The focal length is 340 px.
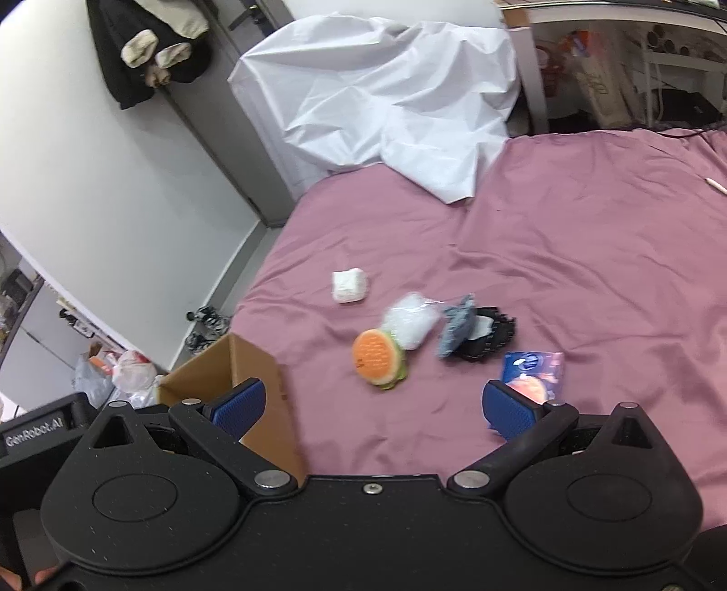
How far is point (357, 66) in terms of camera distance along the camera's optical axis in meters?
0.681

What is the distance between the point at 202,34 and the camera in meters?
0.798

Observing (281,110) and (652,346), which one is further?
(281,110)

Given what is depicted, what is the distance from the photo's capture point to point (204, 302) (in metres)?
1.425

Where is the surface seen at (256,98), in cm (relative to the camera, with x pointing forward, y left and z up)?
(66.3, 27.2, 47.2)

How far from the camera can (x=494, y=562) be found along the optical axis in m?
0.036

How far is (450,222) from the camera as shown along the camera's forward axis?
44.3 cm

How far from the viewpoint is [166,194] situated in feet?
4.032

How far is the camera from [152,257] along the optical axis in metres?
1.197

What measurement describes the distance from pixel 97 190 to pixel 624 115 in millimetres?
1730

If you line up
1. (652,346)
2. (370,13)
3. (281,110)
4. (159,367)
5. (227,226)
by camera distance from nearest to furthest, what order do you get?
(652,346) < (281,110) < (370,13) < (159,367) < (227,226)

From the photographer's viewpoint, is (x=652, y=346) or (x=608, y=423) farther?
(x=652, y=346)

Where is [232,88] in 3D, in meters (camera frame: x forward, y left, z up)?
(0.661, 0.339, 0.515)

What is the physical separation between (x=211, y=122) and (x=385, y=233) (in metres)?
1.256

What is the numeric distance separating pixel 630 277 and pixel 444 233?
0.244 meters

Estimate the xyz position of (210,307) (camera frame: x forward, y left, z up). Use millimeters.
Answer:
(1290, 665, -30)

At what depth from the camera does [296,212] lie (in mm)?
669

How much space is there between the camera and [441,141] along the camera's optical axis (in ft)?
1.910

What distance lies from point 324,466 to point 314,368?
12.3cm

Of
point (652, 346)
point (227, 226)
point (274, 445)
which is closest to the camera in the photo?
point (652, 346)

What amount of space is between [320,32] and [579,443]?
924mm

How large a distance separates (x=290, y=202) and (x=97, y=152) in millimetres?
946
